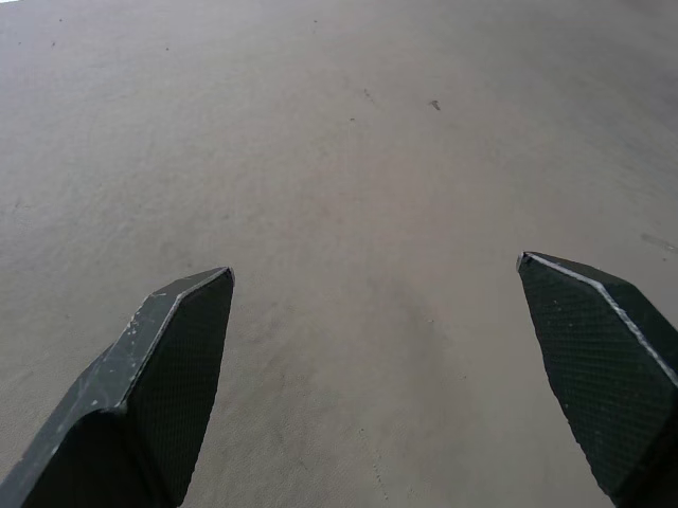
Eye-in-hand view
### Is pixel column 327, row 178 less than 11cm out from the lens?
nope

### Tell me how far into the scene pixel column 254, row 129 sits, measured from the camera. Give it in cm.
19.8cm

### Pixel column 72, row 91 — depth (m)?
0.183m

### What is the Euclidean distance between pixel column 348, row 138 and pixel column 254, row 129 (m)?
0.046m

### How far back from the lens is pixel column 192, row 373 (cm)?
7.5cm

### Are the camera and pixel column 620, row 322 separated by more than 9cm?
nope

